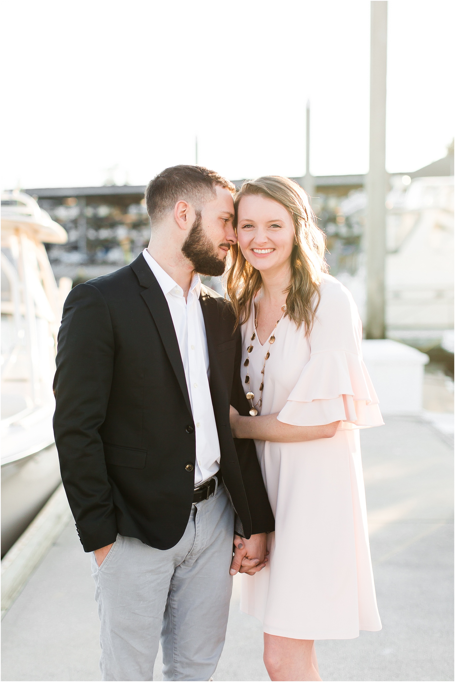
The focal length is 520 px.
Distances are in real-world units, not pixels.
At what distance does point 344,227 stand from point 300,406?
20532 mm

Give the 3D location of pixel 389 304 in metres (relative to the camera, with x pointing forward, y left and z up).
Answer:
(14.35, -4.51, 1.01)

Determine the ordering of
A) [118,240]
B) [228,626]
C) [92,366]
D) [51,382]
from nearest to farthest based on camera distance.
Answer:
[92,366], [228,626], [51,382], [118,240]

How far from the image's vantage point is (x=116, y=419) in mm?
1585

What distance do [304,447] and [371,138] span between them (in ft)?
23.0

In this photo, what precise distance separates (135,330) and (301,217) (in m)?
0.77

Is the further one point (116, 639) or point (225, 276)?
point (225, 276)

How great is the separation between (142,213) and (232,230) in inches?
976

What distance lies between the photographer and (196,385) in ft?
5.49

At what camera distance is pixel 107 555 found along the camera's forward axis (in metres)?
1.57

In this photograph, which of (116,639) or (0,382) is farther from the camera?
(0,382)

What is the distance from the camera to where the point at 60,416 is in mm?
1515

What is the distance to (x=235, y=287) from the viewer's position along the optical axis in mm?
2166

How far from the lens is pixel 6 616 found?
2695mm

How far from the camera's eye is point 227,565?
1799mm

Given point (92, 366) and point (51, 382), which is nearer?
point (92, 366)

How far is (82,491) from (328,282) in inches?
43.0

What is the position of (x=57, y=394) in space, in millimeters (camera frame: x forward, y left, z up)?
(1538, 509, -159)

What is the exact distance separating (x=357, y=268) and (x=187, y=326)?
16.5 metres

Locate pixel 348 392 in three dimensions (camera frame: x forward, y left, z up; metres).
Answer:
(1.74, -0.41, -0.17)

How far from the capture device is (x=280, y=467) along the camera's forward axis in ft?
6.07

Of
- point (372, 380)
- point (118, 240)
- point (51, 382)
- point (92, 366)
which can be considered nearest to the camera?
point (92, 366)

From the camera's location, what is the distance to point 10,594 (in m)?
2.86
